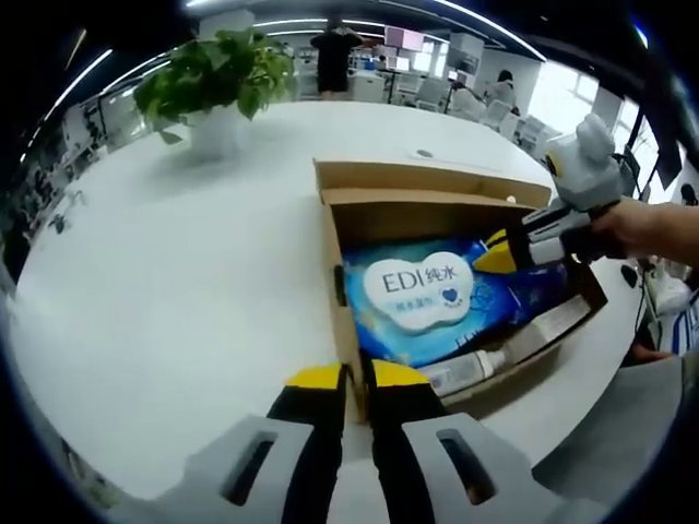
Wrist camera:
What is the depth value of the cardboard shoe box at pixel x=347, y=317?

12.4 centimeters

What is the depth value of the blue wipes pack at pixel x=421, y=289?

20.0 centimeters

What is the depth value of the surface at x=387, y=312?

18.6 centimeters

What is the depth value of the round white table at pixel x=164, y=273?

21.5 centimeters

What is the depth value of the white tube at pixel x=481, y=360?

16.2 centimeters

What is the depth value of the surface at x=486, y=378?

15.4 centimeters

